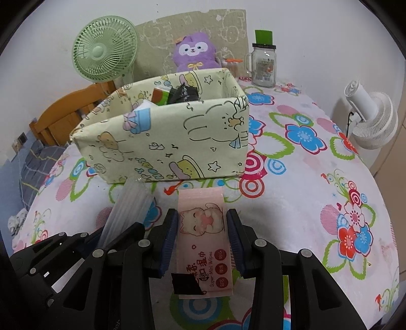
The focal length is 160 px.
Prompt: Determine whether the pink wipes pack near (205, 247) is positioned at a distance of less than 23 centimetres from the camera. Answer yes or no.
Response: Yes.

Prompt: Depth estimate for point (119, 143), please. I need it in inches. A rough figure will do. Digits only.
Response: 5

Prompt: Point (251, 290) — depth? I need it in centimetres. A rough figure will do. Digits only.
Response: 10

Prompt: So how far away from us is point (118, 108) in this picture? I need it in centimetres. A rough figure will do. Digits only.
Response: 22

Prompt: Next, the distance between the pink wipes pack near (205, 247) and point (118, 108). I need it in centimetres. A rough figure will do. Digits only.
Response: 25

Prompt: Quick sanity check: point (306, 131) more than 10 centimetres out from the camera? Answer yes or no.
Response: Yes.

